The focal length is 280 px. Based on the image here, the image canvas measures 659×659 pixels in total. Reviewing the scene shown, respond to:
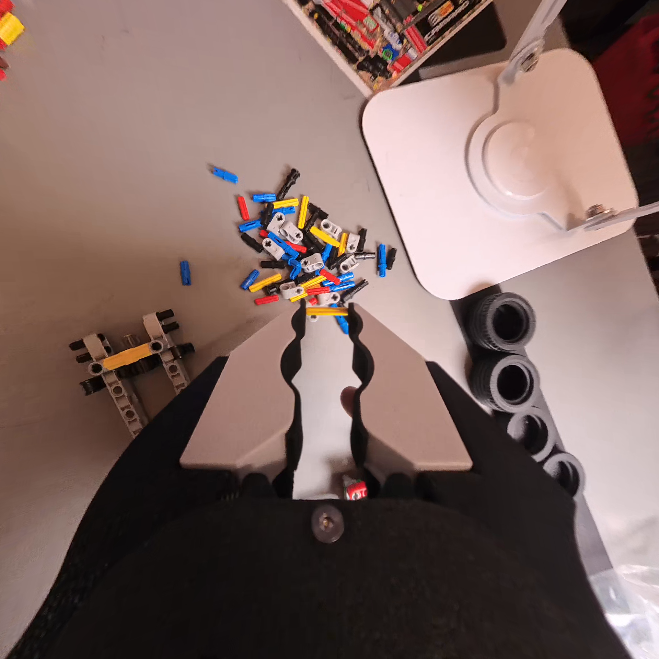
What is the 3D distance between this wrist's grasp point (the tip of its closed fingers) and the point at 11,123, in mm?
230

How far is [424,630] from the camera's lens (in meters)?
0.039

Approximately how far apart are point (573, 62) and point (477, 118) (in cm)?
11.2

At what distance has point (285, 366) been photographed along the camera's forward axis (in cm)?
9.5

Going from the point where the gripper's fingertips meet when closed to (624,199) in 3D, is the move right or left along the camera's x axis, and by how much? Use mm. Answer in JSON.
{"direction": "right", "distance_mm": 259}

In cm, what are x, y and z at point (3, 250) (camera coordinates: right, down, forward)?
(-19.9, -4.8, 16.9)

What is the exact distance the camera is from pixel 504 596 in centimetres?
4.2

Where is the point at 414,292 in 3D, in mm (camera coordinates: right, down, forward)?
(65, -28, 213)

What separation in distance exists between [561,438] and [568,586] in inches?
9.55

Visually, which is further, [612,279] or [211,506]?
[612,279]

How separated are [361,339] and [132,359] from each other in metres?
0.136

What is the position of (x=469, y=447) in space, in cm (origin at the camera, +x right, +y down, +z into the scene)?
(3.4, 2.8, 6.7)

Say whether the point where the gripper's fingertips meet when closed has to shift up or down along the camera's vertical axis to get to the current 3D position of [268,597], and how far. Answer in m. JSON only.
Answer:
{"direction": "down", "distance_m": 0.054}

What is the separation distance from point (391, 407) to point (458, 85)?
275 millimetres

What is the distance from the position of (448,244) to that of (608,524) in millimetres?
270

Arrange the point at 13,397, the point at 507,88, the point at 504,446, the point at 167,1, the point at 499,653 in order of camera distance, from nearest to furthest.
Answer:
the point at 499,653 → the point at 504,446 → the point at 13,397 → the point at 167,1 → the point at 507,88

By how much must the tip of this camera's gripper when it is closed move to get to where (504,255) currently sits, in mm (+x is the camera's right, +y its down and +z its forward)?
(141, -46, 70)

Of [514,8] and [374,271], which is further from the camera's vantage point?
[514,8]

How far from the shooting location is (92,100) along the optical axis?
0.181m

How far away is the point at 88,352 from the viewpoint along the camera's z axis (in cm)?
17.4

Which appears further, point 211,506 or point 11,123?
point 11,123

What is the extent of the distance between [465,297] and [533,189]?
102 millimetres

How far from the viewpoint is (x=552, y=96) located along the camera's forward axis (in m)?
0.233

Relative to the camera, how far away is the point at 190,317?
0.185 meters

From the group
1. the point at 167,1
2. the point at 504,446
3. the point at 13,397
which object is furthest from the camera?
the point at 167,1

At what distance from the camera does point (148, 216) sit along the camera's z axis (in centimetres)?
18.4

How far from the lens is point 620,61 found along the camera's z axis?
930 mm
